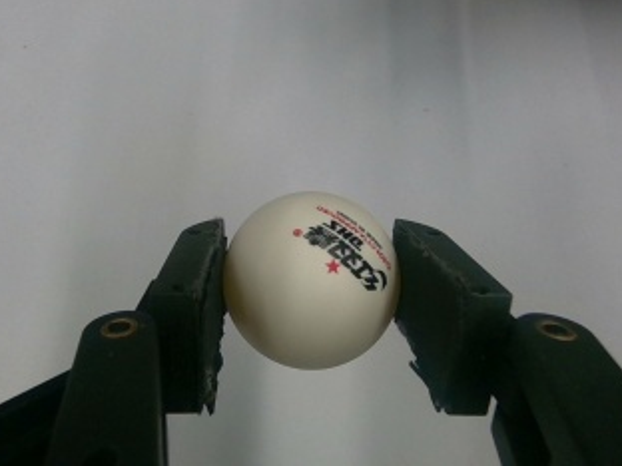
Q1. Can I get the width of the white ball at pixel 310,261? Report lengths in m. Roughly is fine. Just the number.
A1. 0.03

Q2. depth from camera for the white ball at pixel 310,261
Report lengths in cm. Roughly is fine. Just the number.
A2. 7

